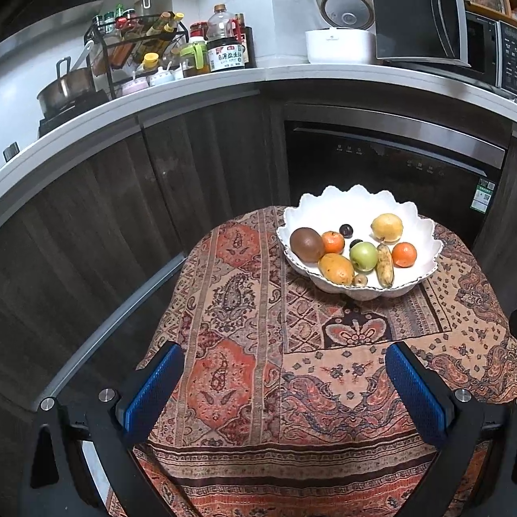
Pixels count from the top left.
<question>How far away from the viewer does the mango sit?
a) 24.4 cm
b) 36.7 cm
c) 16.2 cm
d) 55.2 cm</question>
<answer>b)</answer>
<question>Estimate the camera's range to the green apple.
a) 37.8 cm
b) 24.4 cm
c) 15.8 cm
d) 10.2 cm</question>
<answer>a)</answer>
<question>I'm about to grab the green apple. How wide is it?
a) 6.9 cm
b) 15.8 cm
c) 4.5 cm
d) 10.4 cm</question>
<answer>c)</answer>
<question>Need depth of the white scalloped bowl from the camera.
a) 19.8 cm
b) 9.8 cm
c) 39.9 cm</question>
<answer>c)</answer>
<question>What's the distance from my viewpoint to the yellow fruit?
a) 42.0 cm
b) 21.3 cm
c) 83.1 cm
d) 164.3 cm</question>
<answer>a)</answer>
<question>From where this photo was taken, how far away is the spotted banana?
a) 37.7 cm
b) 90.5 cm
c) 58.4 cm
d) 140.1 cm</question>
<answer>a)</answer>
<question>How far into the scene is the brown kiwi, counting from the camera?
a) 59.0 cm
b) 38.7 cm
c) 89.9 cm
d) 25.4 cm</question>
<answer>b)</answer>
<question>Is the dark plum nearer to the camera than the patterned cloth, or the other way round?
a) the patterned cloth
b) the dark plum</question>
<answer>a)</answer>
